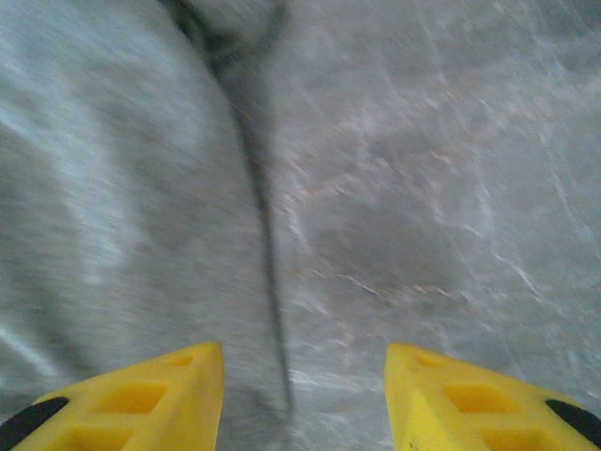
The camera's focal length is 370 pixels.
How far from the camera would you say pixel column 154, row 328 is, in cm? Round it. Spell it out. fifteen centimetres
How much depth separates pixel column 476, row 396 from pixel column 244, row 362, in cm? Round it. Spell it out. nine centimetres
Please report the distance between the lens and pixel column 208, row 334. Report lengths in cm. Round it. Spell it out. sixteen centimetres
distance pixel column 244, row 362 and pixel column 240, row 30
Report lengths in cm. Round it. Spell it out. thirteen centimetres
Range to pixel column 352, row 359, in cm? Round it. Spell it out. fifteen centimetres
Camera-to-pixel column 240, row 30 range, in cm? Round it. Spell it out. fourteen centimetres
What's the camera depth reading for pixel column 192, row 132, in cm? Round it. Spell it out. fourteen centimetres
